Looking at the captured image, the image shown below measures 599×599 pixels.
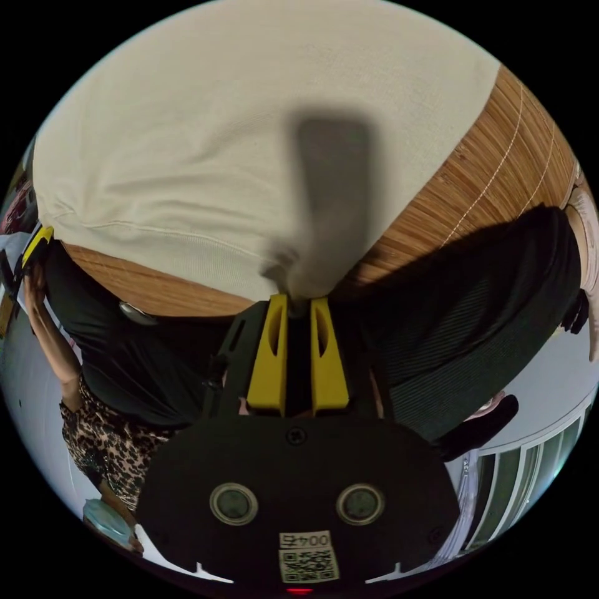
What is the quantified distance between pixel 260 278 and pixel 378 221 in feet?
0.384

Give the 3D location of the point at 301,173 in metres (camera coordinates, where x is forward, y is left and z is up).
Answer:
(0.088, 0.000, 0.078)

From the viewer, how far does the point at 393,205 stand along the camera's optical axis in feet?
0.313

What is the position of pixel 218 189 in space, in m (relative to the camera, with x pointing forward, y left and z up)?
(0.098, 0.058, 0.079)

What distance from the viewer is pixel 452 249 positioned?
118mm

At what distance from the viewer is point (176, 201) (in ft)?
0.335

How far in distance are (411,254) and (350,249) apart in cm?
5.7

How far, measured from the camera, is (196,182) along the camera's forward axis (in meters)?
0.092

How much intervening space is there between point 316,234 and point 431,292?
11.6cm

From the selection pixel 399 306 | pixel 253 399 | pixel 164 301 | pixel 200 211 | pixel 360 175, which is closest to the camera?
pixel 253 399

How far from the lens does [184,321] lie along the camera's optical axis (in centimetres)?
29.6

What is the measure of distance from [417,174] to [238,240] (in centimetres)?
14.0

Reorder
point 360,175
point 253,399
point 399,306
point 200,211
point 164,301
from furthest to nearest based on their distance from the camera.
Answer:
point 164,301 > point 399,306 > point 200,211 > point 360,175 > point 253,399

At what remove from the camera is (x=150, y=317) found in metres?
0.334

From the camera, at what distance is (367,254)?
13.7cm

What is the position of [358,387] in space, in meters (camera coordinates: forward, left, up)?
(0.065, -0.023, -0.035)

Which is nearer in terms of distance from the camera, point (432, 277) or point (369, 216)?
point (369, 216)

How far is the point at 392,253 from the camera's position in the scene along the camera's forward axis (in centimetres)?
13.3

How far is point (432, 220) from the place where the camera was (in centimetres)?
10.2

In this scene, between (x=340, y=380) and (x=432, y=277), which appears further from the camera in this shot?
(x=432, y=277)

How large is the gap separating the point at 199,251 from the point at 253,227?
62 millimetres

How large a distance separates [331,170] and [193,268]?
0.159m

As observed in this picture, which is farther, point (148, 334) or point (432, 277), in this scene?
point (148, 334)
